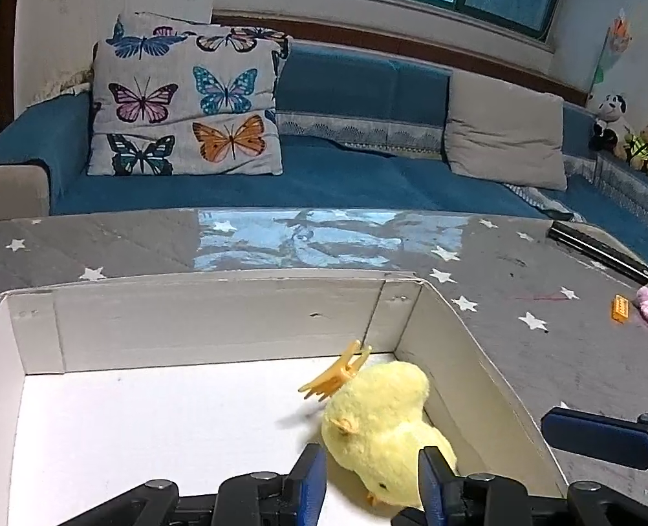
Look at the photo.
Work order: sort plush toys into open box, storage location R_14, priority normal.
- What depth would a depth sensor at the camera report for the spot at pixel x=368, y=273? Round it.
- It's roughly 0.32 metres from the lens.
- Who's closer to the camera, the worktop seen at x=176, y=248 or the box seen at x=499, y=397?
- Should be the box.
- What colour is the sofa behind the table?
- Dark teal blue
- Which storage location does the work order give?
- The work order gives storage location R_14.
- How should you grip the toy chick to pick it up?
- Gently, around its soft body
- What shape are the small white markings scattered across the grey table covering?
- Stars
- Tell me the distance from the camera to the spot seen at x=334, y=374. Round it.
- About 0.26 metres from the camera.
